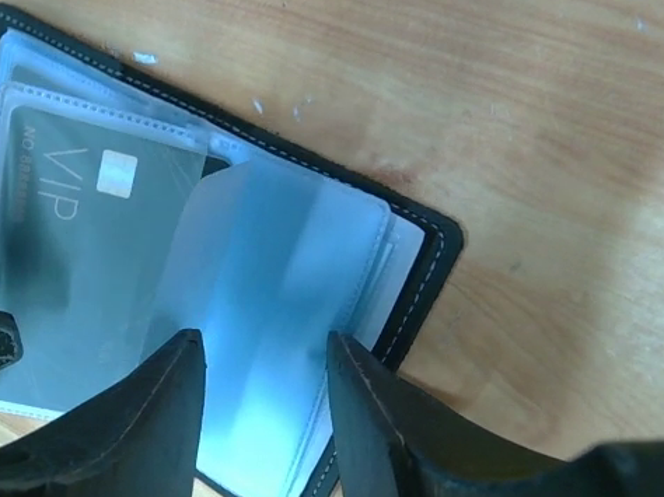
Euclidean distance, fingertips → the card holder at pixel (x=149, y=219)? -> ~1.6 inches
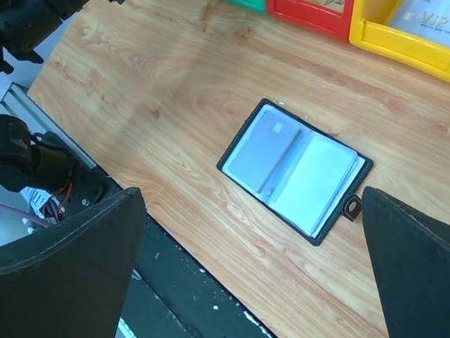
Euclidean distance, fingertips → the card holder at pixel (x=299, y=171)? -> ~9.9 inches
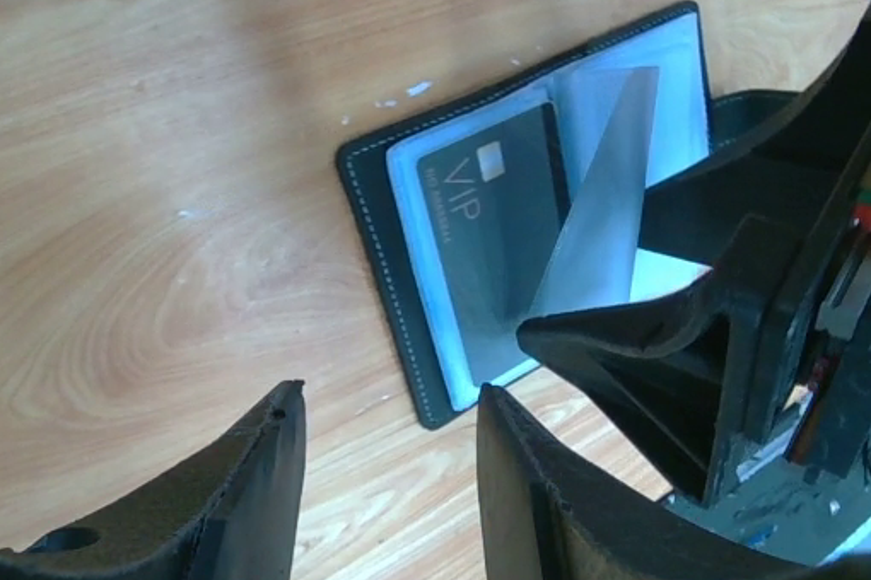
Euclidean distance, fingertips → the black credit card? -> ~4.4 inches
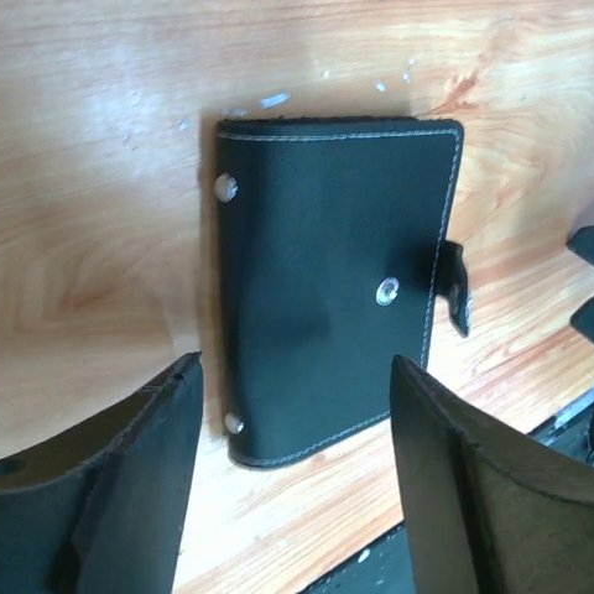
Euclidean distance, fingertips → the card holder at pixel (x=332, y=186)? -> ~2.0 inches
